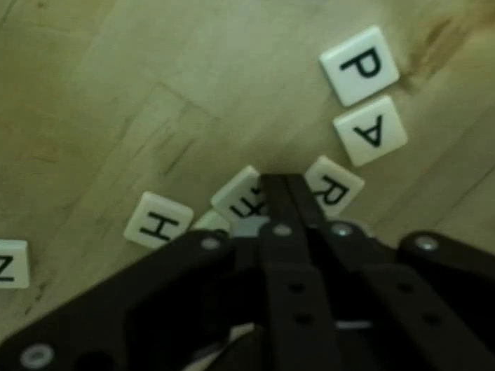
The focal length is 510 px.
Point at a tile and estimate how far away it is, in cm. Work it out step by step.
Location: (358, 62)
Edge pixels: (331, 82), (390, 51)
Size in pixels = √((390 - 331)² + (82 - 51)²) = 67 px
Actual size ≈ 1.9 cm
Distance = focal length · actual size / size in pixels = 510 · 1.9 / 67 = 14.5 cm
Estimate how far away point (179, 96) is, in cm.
15.9
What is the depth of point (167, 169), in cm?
17.0
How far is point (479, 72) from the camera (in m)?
0.160
